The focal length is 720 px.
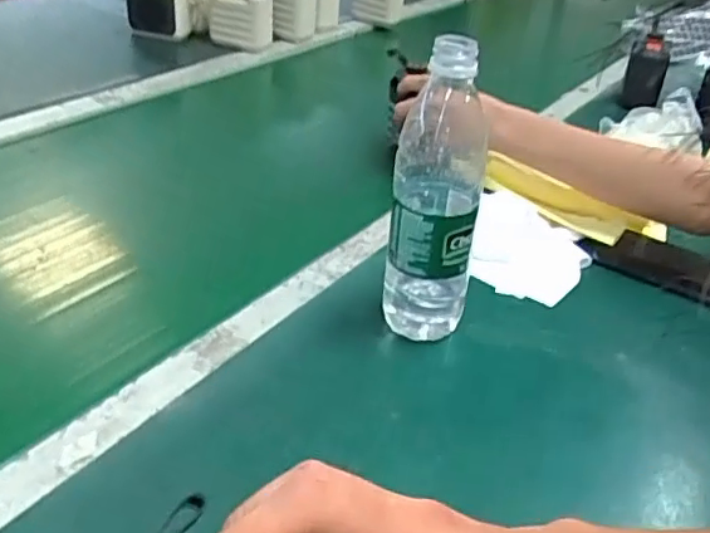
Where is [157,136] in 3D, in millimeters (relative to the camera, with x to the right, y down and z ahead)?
(-249, -165, 936)

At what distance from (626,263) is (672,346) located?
4.14 inches

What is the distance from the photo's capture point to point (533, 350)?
0.553 metres

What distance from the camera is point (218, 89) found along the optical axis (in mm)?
980

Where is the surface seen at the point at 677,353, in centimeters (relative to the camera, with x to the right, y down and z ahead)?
(26.7, 7.2, 57.2)

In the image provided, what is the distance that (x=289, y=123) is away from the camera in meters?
0.992

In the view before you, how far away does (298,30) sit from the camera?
3.844 feet

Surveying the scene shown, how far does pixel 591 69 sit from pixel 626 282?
1.827 m

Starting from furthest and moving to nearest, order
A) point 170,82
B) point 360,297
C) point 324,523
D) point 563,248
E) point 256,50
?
point 256,50 > point 170,82 > point 563,248 > point 360,297 > point 324,523

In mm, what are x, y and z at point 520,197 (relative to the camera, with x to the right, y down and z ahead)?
(170, -70, 724)

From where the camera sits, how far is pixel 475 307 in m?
0.594

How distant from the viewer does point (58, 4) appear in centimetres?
110.7

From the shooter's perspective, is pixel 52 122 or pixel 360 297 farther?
pixel 52 122

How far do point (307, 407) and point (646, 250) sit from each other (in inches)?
14.94

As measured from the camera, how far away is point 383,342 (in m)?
0.556

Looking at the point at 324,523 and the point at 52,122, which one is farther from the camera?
the point at 52,122

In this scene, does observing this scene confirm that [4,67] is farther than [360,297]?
Yes

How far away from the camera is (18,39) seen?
3.476 ft

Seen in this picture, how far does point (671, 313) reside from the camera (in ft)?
1.996

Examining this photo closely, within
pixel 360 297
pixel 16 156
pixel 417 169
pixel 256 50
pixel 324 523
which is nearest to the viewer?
pixel 324 523

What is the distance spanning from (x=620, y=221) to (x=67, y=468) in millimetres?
523

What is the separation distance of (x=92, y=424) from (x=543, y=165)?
1.565 ft
